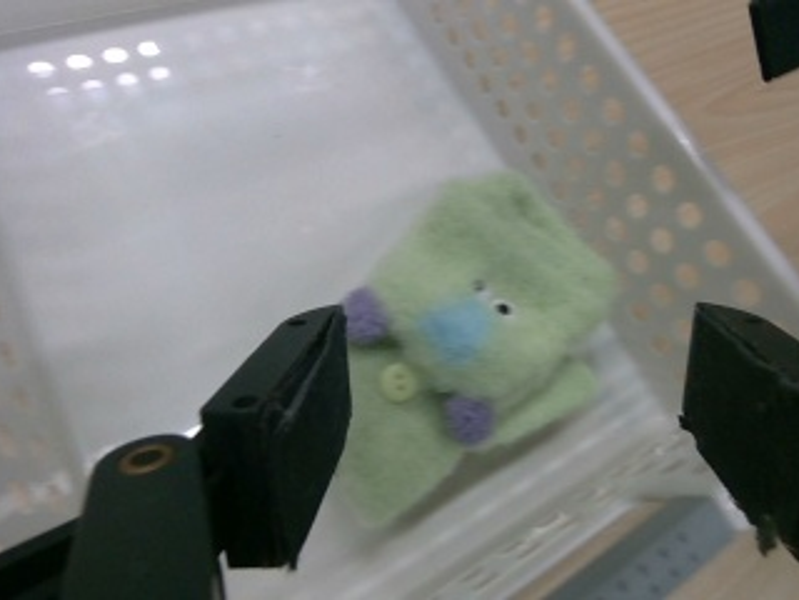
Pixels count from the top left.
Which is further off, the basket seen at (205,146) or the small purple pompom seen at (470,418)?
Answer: The basket
